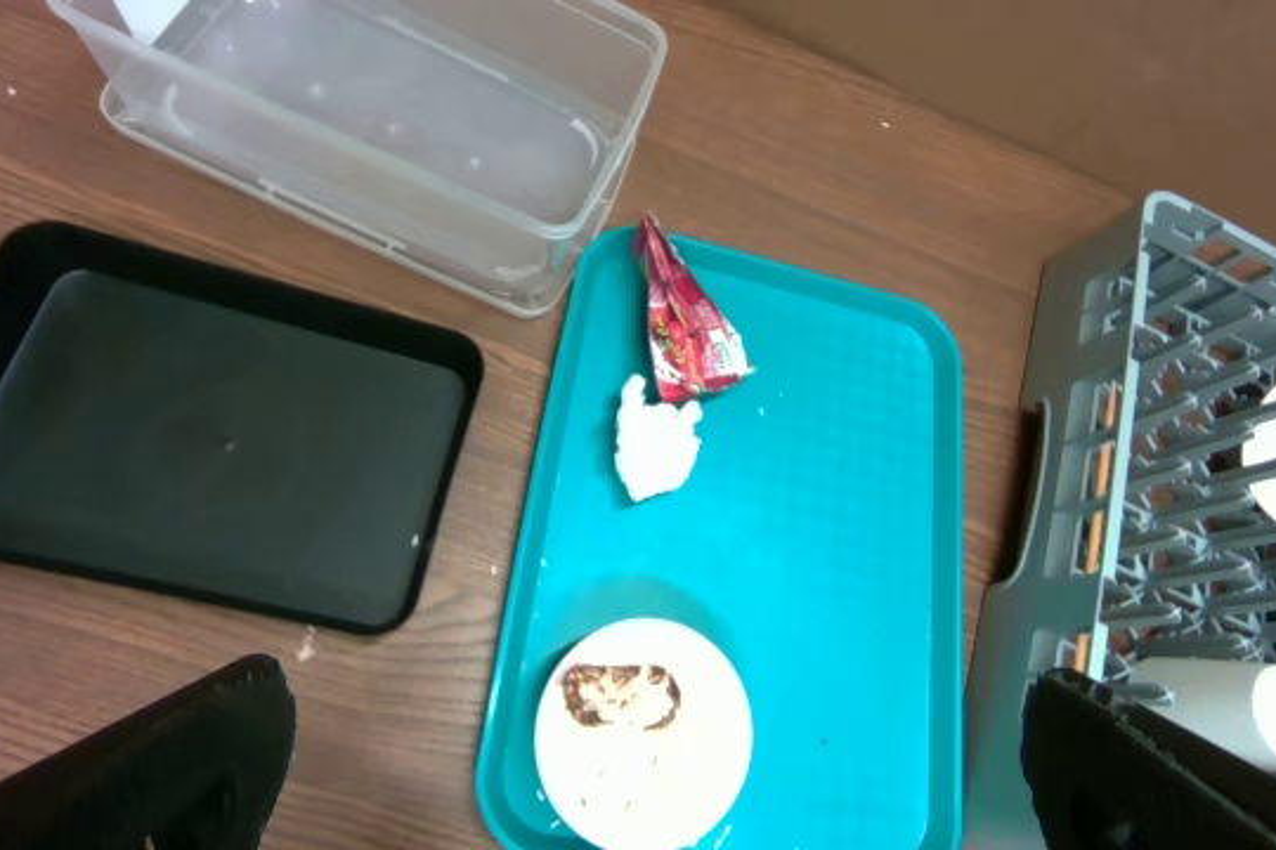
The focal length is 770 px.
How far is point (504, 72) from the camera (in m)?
0.57
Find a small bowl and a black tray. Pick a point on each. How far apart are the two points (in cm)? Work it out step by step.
Small bowl: pixel (641, 782), depth ≈ 43.3 cm
Black tray: pixel (183, 423), depth ≈ 44.6 cm
Difference across the image ≈ 33.7 cm
Depth difference = 44.6 - 43.3 = 1.3 cm
Total distance = √(difference across the image² + depth difference²) = √(33.7² + 1.3²) = 33.7 cm
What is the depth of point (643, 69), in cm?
51.4
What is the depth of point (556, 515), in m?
0.49
